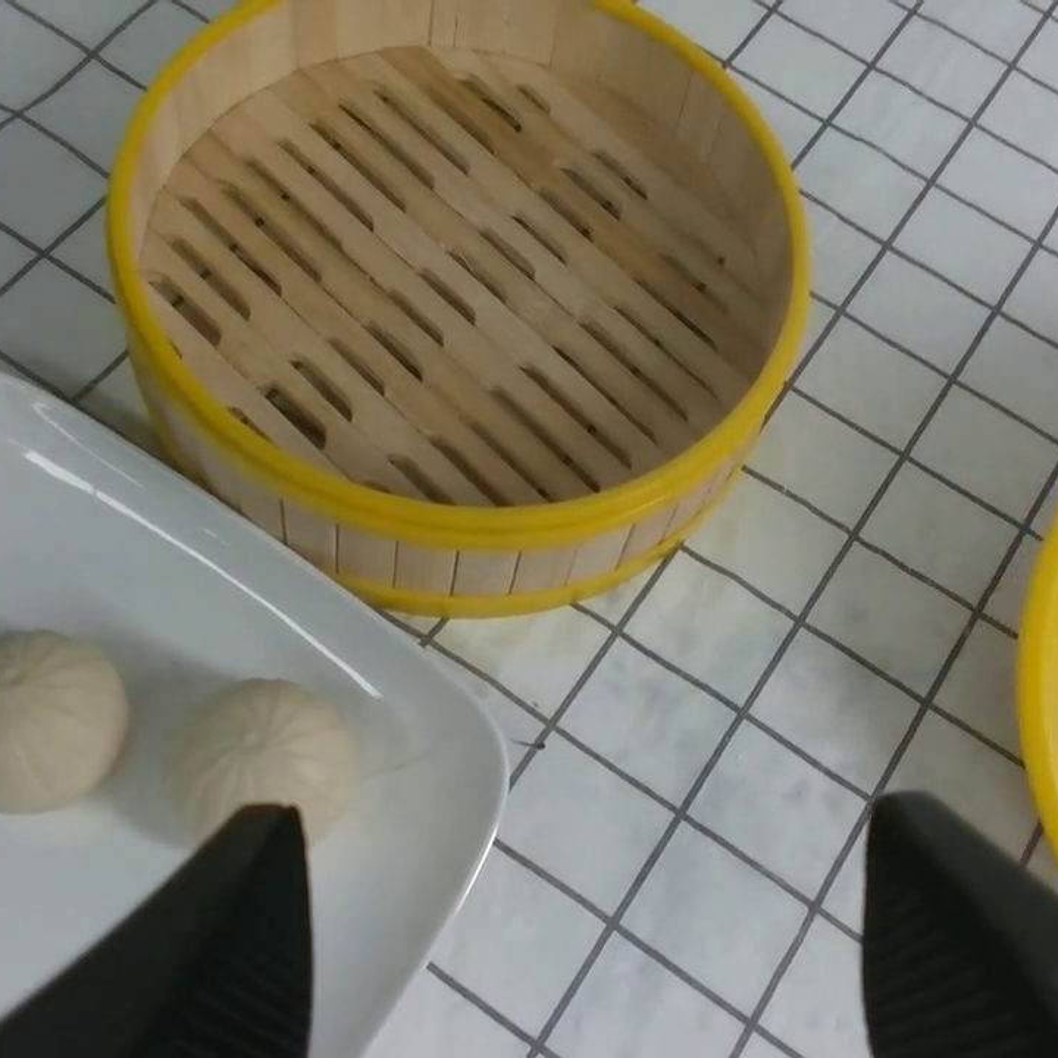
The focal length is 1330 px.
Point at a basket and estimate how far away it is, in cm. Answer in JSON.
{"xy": [459, 240], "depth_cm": 46.1}
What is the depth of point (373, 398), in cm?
43.1
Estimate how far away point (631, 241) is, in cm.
46.9
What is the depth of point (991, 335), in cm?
49.9
